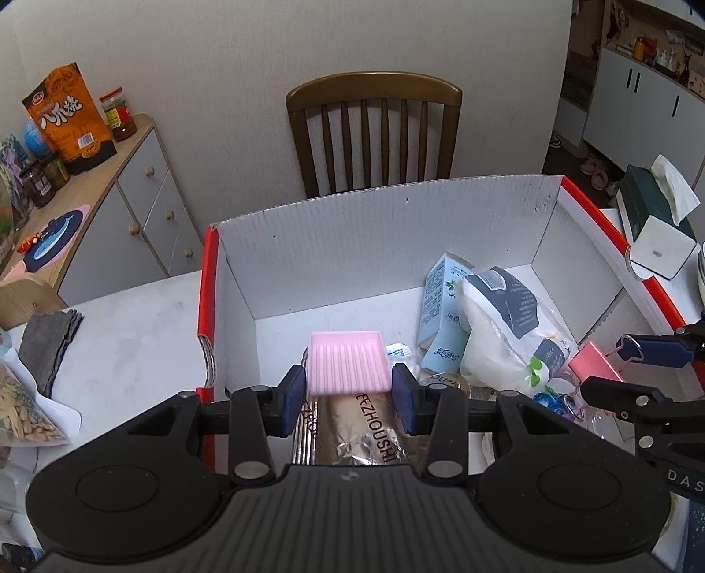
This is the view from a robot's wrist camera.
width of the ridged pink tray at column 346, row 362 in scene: 40 mm
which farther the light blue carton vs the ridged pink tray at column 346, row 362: the light blue carton
